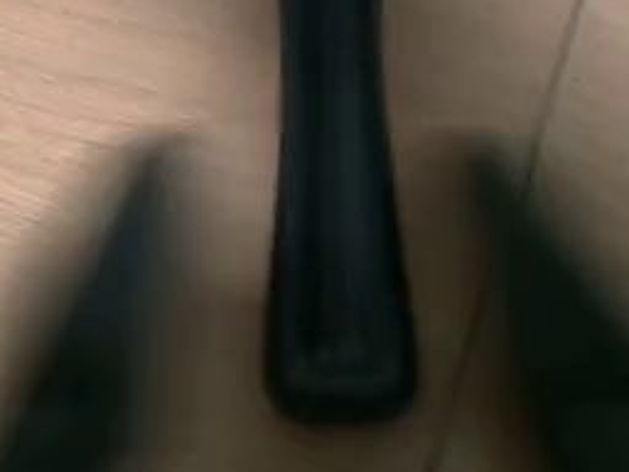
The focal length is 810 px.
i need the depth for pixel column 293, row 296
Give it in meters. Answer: roughly 0.122m
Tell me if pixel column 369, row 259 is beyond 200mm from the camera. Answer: no
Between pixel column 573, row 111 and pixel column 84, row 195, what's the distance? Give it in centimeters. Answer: roughly 8.6cm
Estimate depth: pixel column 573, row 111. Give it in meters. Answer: roughly 0.143m
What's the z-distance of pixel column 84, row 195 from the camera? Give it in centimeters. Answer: roughly 13.1cm
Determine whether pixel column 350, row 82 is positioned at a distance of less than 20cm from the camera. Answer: yes
